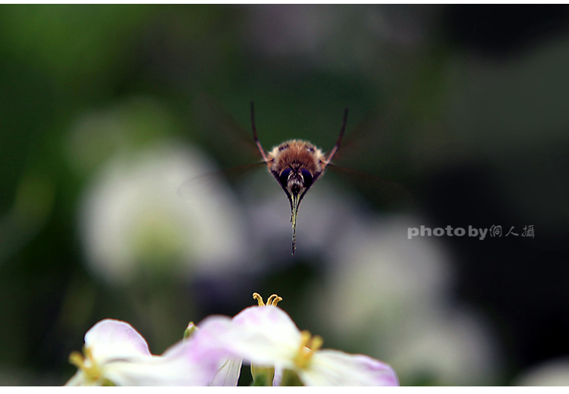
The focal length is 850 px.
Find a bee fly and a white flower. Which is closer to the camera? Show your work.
Bee fly: pixel (297, 167), depth ≈ 11.4 cm
White flower: pixel (292, 350), depth ≈ 9.0 cm
Compare the depths: 9.0 < 11.4
Closer: white flower
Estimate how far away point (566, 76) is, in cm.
16.5
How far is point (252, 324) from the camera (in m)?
0.089
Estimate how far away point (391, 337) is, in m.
0.171
